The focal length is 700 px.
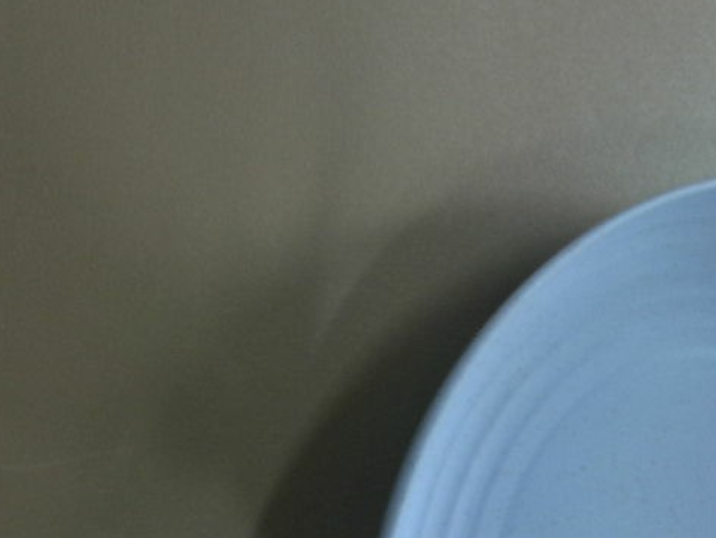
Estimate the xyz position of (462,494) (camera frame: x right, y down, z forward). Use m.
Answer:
(0.026, 0.056, 0.172)

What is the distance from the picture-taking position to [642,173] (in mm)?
201

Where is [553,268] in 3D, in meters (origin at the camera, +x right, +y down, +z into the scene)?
(0.046, 0.000, 0.169)

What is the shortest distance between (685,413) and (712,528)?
0.035 meters

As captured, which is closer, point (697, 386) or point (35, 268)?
point (35, 268)

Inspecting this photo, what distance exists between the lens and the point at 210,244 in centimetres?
16.1

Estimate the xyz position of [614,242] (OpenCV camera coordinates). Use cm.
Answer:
(6.1, -0.6, 17.4)

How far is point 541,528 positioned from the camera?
0.185 m

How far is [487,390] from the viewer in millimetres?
169

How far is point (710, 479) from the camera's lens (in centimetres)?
20.3

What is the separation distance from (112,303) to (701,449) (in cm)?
16.5

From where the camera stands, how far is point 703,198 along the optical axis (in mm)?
176

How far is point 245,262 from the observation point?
0.537 ft

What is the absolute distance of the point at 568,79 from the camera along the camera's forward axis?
0.192m

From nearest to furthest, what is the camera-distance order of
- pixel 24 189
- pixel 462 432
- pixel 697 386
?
1. pixel 24 189
2. pixel 462 432
3. pixel 697 386

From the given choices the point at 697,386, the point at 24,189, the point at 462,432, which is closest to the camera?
the point at 24,189

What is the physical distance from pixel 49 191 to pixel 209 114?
0.039 m

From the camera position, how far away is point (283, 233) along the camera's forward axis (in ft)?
0.546

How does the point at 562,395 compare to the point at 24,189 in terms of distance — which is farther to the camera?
the point at 562,395

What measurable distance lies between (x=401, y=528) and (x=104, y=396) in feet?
0.244

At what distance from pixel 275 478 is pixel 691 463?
0.389 feet

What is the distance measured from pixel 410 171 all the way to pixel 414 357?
0.047 m

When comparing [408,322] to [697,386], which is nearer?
[408,322]
